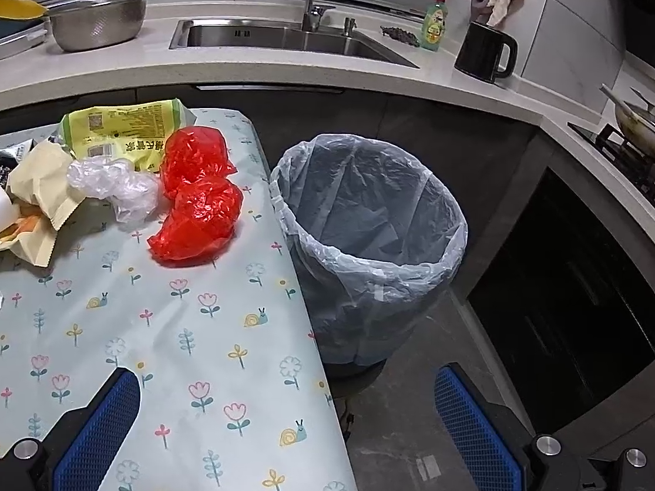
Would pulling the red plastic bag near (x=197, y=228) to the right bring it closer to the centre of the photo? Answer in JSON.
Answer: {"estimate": "yes"}
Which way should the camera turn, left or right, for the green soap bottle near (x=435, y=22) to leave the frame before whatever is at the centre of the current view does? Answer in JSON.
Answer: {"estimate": "left"}
